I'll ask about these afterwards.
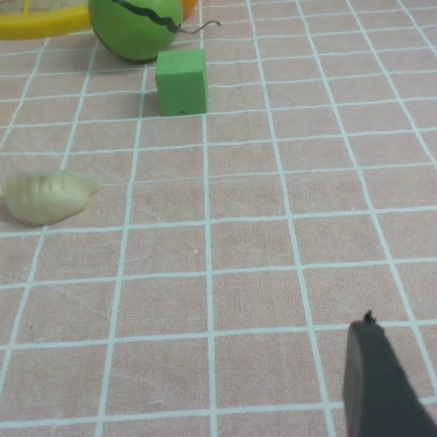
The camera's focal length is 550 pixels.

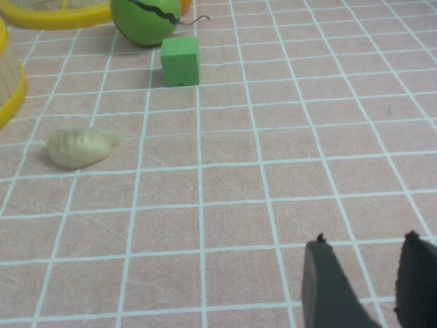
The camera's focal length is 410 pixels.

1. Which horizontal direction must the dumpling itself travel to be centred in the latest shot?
right
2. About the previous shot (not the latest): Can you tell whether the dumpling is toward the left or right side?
left
